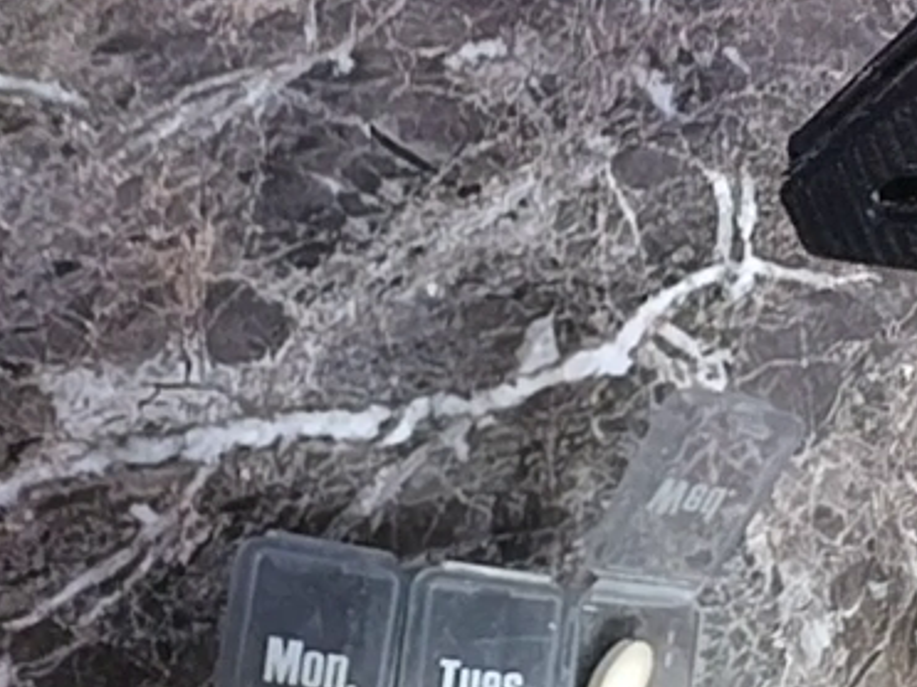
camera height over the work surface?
The camera is at 15.5 cm.
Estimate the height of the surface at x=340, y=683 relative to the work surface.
It's 2.3 cm up.
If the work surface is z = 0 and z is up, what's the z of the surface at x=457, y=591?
Its height is 2.3 cm.
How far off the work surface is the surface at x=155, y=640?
Its height is 0.0 cm.
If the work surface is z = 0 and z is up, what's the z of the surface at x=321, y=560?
It's 2.3 cm up.
